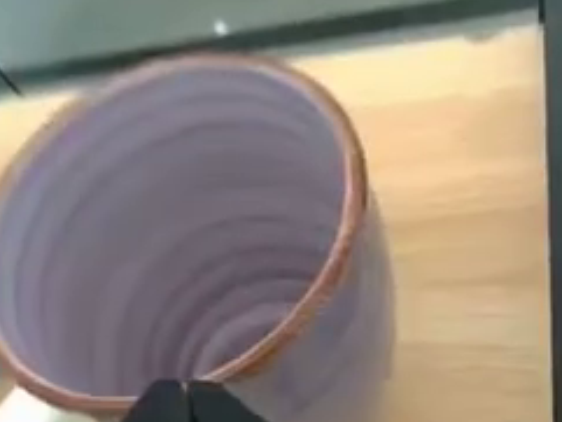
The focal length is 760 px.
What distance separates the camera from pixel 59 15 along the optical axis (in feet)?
7.493

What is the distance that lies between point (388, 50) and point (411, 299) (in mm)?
107

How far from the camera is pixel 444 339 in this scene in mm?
237

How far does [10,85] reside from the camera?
214.1cm

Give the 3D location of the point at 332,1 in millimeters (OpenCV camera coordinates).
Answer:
(113, -516, 1992)

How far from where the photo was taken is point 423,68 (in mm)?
297

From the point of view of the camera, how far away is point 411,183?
0.270 metres

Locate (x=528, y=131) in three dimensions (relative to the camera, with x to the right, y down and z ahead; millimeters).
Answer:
(78, -25, 270)

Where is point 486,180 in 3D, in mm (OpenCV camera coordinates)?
(64, -9, 264)

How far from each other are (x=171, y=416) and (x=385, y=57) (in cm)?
23.7

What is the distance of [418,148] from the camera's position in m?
0.278

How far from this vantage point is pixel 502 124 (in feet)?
0.899

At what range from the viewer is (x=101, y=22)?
2211mm

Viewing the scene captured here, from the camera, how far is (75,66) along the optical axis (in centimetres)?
212.7

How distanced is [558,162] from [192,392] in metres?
0.151

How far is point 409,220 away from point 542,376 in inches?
2.55
